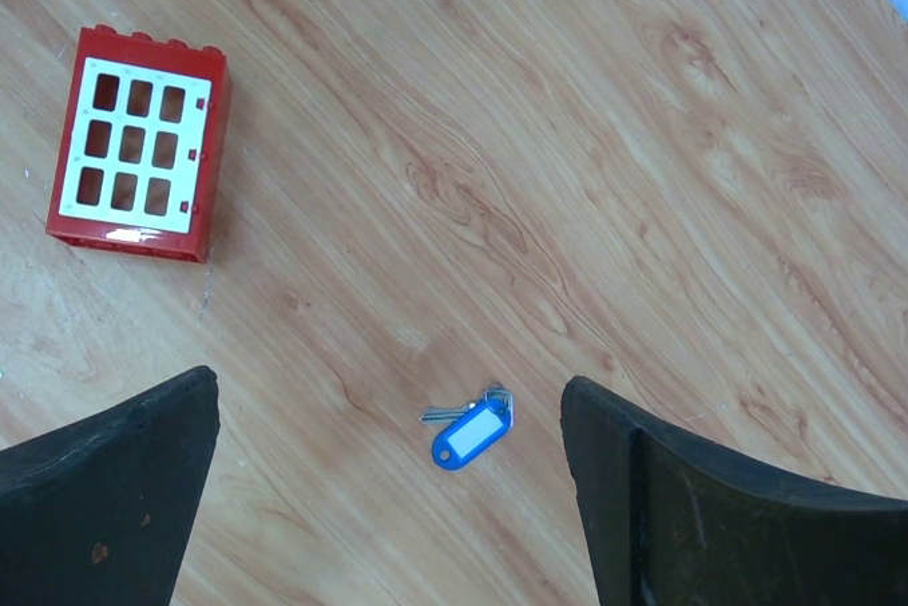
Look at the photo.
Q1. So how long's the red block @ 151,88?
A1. My estimate is 3.9 inches.

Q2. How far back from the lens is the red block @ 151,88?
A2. Somewhere near 10.2 inches.

